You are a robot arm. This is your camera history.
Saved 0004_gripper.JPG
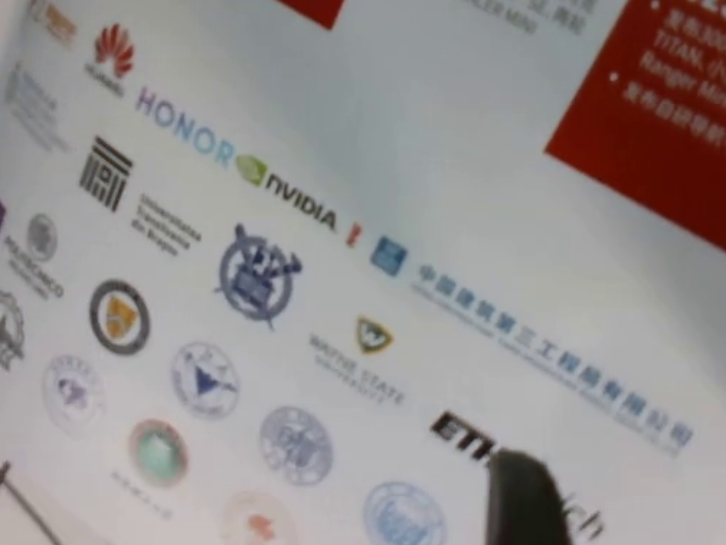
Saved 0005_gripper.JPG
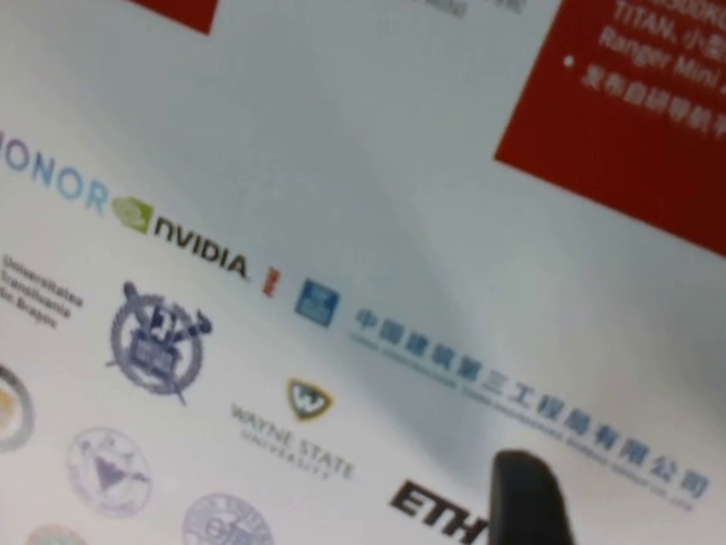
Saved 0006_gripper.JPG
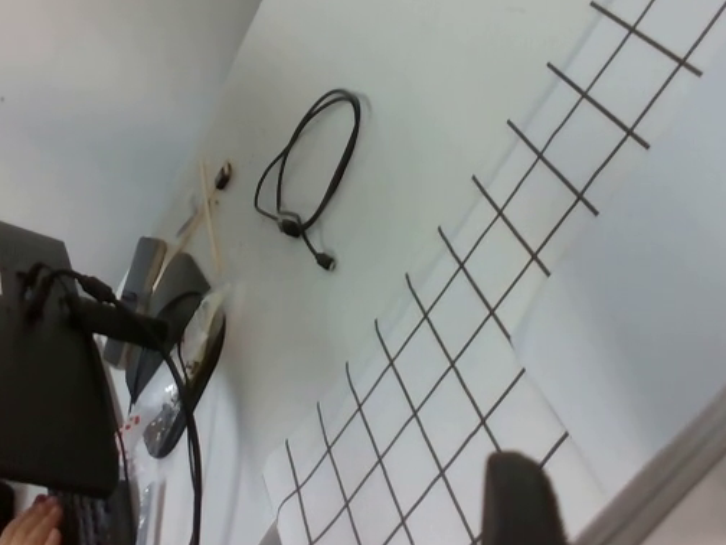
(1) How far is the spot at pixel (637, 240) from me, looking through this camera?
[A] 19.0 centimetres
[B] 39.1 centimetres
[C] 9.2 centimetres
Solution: B
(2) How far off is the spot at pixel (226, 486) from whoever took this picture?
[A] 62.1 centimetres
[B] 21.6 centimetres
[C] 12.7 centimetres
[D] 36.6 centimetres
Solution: A
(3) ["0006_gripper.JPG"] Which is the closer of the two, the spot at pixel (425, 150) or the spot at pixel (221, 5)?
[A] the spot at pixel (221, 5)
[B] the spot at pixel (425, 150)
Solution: B
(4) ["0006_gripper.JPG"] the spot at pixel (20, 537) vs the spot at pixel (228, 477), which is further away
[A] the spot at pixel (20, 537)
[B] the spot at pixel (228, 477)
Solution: A
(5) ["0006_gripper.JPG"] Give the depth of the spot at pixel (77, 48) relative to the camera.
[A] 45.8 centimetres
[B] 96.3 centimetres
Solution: B
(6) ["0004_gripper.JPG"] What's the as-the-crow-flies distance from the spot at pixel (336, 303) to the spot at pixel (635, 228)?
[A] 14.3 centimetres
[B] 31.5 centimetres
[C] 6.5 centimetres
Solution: C
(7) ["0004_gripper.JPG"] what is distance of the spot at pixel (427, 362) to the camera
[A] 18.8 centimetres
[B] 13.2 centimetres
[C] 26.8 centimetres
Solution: A
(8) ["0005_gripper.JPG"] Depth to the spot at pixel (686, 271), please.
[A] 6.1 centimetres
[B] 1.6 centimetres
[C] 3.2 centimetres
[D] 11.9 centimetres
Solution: D
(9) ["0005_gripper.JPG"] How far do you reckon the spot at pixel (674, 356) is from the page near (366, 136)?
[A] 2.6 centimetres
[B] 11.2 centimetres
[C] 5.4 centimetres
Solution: C
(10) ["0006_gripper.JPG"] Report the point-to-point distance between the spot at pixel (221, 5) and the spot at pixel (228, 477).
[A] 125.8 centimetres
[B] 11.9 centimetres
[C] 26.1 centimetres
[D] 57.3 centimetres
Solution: D
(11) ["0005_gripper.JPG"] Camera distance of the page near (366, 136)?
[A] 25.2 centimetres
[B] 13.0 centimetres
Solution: B
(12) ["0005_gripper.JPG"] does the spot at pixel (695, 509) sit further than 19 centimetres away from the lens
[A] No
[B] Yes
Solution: A
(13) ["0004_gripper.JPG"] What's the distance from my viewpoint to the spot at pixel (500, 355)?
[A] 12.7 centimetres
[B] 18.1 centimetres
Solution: B
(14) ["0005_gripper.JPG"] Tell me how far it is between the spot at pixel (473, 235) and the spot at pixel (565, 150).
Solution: 1.7 centimetres
